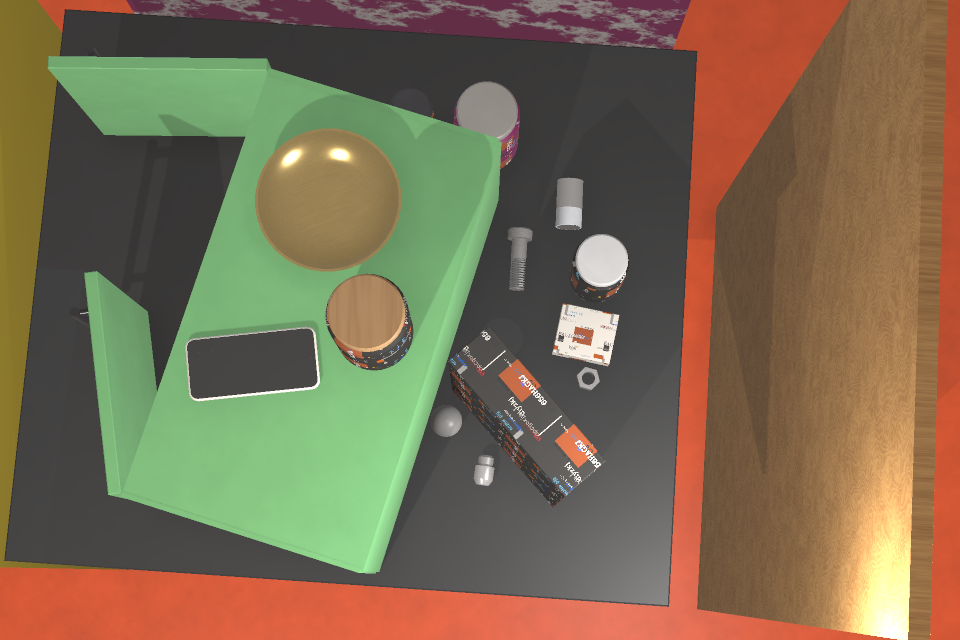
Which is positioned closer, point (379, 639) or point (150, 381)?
point (150, 381)

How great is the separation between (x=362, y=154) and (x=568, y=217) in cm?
36.8

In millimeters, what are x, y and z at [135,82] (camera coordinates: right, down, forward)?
(-396, -273, 1935)

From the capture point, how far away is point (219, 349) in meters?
1.827

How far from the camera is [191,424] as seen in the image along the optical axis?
1823 mm

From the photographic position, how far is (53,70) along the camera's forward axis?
1892mm

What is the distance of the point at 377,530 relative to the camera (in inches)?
71.83

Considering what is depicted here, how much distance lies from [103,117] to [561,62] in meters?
0.587

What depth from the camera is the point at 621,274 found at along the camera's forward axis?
202.7 cm

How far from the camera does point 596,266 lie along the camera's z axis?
6.654 feet

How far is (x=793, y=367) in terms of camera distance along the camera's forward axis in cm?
220.4

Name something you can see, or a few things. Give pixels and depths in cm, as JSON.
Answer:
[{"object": "bolt", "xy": [518, 255], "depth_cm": 212.3}, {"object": "jar", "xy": [598, 268], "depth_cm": 202.8}]

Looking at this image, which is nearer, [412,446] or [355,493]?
[355,493]

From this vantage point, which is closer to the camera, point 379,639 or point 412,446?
point 412,446

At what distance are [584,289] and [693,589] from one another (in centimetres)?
110.4

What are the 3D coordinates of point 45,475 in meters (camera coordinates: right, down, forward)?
(-0.544, 0.195, 2.106)

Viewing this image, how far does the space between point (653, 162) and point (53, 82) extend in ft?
2.721

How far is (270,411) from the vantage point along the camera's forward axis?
71.85 inches
